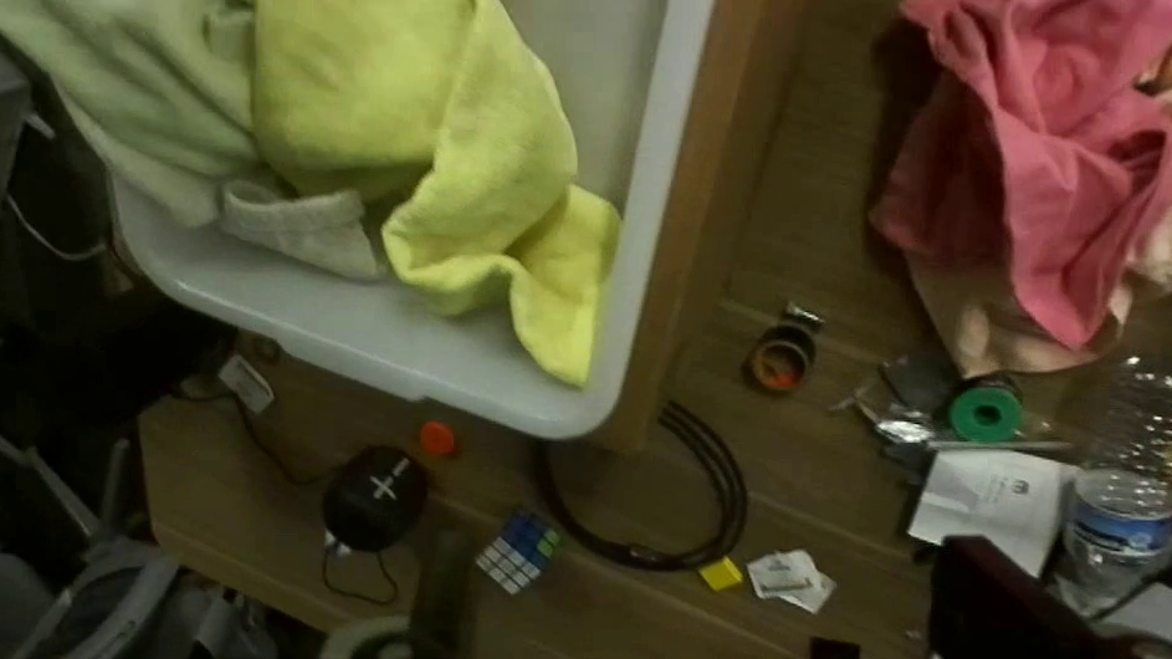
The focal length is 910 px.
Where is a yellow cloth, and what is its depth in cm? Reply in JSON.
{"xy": [403, 90], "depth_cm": 38.4}
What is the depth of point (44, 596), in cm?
206.1
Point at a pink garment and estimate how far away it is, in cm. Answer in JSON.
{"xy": [1049, 162], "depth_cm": 50.4}
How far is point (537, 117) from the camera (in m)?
0.381
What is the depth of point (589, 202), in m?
0.444
